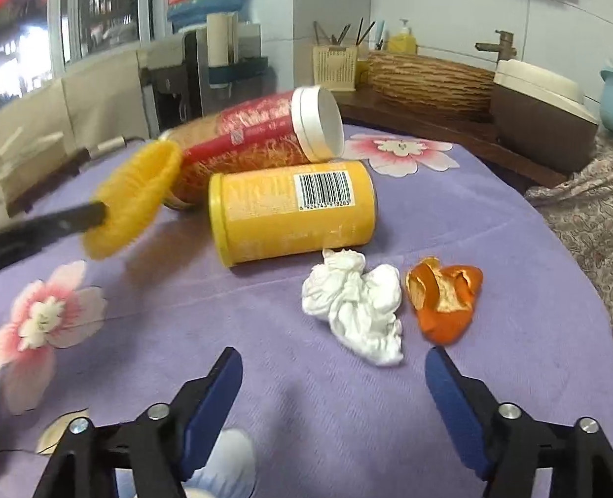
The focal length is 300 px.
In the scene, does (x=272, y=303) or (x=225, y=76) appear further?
(x=225, y=76)

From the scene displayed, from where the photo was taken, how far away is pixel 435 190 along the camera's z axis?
11.34 inches

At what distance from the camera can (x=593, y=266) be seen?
410mm

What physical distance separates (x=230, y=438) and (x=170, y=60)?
1.003 meters

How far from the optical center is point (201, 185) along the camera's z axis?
0.819 ft

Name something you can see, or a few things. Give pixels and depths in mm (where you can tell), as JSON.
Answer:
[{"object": "orange peel", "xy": [447, 298], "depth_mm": 174}, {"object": "yellow can", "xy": [294, 209], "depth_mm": 195}, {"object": "crumpled white tissue", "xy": [358, 308], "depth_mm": 159}, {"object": "net", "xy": [136, 199]}]

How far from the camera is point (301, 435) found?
5.20 inches

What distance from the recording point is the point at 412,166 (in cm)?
32.3

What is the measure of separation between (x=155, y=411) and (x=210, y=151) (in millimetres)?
203

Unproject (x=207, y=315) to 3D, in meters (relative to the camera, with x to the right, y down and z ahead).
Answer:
(-0.068, 0.044, 0.195)

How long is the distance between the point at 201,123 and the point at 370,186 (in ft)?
0.510

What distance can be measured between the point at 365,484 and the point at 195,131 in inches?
10.83

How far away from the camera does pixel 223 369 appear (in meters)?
0.095

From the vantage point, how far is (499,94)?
44.0cm

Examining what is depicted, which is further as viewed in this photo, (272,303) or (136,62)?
(136,62)

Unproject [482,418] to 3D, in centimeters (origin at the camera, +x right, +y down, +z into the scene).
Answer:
(4.6, 4.5, 6.1)

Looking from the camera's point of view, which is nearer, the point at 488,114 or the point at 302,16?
the point at 488,114

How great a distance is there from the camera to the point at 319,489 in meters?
0.109
